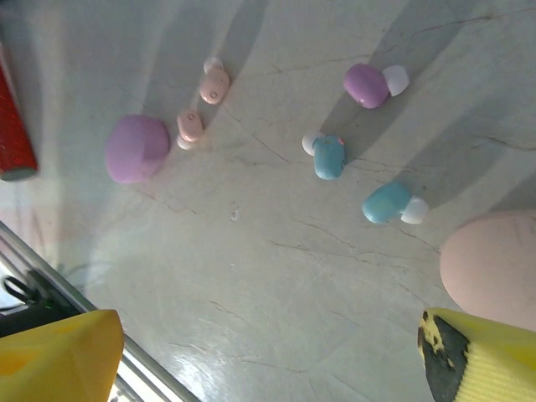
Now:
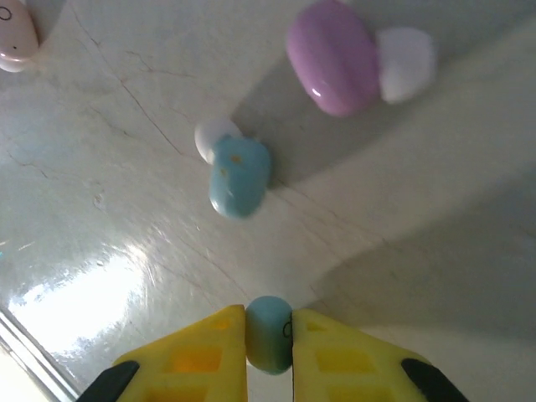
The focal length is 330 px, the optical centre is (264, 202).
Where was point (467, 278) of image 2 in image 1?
[462, 172]
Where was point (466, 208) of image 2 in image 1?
[447, 135]
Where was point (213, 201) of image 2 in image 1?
[318, 172]
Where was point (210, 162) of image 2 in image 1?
[312, 153]
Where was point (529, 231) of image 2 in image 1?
[479, 135]
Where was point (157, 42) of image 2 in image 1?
[274, 109]
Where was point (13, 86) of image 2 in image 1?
[180, 161]
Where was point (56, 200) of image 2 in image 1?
[201, 228]
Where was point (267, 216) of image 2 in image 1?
[346, 180]
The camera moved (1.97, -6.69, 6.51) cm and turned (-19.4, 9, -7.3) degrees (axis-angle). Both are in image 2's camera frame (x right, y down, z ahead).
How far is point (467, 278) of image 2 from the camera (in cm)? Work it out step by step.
In image 1: (462, 172)
Lens distortion: small
With the camera's turn undone = (462, 172) rotated by (19.4, -9, 7.3) degrees = (418, 82)
Parallax in y = 82 - 278 = -196 px
Pixels from centre = 82 - 202 = -120 px
Depth = (focal length × move down - pixels from centre × move ahead) / parallax = (330 × (-6.69) - (-120) × 6.51) / (-196) = (-2207.7 - (-781.2)) / (-196) = -1426.5 / (-196) = 7.3 cm
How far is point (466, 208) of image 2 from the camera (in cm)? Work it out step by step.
In image 1: (447, 135)
Lens distortion: small
With the camera's turn undone = (447, 135) rotated by (19.4, -9, 7.3) degrees = (416, 39)
Parallax in y = 39 - 208 = -169 px
Pixels from centre = 39 - 202 = -163 px
Depth = (focal length × move down - pixels from centre × move ahead) / parallax = (330 × (-6.69) - (-163) × 6.51) / (-169) = (-2207.7 - (-1061.13)) / (-169) = -1146.57 / (-169) = 6.8 cm
